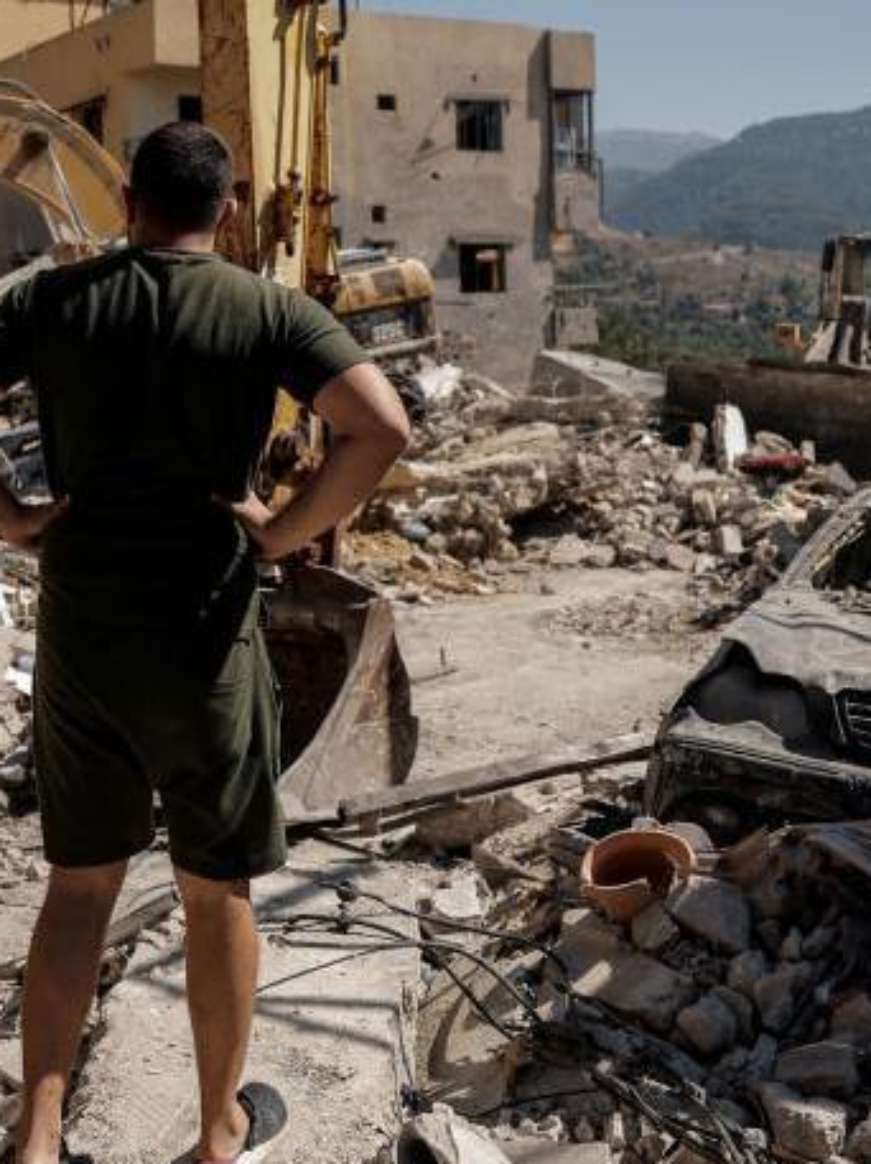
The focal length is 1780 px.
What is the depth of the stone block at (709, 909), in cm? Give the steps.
Endpoints: (668, 914), (751, 914)
Physical span ≈ 22.6 cm
Span in the image = 751 − 668 = 83 px
Distance from the camera = focal length × physical span / span in the image = 1780 × 22.6 / 83 = 484.7 cm
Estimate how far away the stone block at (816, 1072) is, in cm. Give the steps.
Endpoints: (772, 1070), (860, 1070)
Physical span ≈ 21.2 cm
Span in the image = 860 − 772 = 88 px
Distance from the camera = focal length × physical span / span in the image = 1780 × 21.2 / 88 = 428.8 cm
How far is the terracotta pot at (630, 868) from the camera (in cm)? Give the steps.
Endpoints: (585, 900), (680, 835)
Physical span ≈ 33.3 cm
Span in the image = √((680 − 585)² + (900 − 835)²) = 115 px
Distance from the camera = focal length × physical span / span in the image = 1780 × 33.3 / 115 = 515.4 cm
